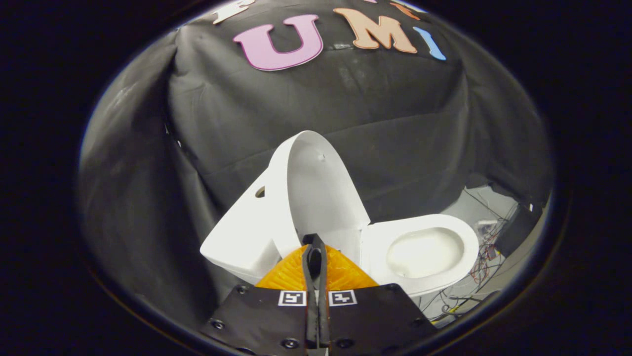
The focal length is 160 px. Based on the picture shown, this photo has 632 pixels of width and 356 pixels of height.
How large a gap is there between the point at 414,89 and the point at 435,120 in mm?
205

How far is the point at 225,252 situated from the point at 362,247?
0.419 metres

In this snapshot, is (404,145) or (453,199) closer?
(404,145)

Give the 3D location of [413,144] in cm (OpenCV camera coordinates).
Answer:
(40.4, -20.0, 59.5)

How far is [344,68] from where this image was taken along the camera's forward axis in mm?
398

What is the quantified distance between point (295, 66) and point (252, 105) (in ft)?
0.668

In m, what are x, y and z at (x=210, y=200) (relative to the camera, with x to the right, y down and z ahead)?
(-0.383, 0.064, 0.471)

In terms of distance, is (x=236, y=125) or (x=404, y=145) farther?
(x=404, y=145)

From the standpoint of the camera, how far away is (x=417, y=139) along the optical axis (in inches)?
23.10

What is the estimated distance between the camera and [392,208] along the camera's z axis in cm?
76.6

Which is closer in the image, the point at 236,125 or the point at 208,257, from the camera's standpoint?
the point at 208,257

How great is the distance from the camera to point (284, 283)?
3.04 inches

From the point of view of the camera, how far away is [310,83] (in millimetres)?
422

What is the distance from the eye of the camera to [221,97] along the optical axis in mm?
388

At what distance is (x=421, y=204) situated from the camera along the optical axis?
0.794 metres

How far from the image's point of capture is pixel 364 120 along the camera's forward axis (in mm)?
521

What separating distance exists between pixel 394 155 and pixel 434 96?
39.8 centimetres
